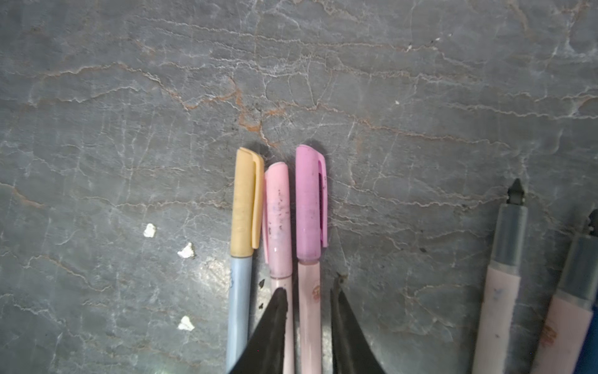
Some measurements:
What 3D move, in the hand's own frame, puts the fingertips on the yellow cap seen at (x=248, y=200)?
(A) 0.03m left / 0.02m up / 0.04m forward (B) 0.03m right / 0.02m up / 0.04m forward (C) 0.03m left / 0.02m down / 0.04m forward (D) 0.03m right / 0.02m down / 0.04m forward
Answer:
(A)
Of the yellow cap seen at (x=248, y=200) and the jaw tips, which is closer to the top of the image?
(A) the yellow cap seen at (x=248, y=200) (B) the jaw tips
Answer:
(A)
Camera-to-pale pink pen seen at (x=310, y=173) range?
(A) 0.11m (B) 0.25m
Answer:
(A)
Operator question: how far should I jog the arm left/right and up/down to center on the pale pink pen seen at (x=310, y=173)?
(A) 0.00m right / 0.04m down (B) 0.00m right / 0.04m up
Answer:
(B)
